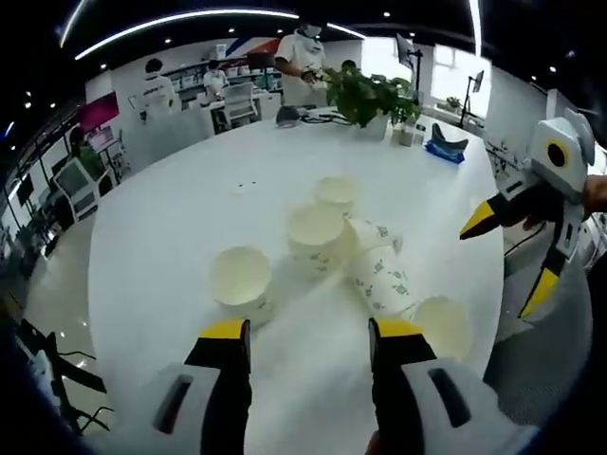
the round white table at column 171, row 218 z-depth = 39.1 cm
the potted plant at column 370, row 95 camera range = 56.7 cm
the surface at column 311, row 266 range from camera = 26.0 cm
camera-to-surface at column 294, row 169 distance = 52.6 cm
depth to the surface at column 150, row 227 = 36.8 cm
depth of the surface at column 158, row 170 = 61.9 cm
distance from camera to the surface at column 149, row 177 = 58.1 cm
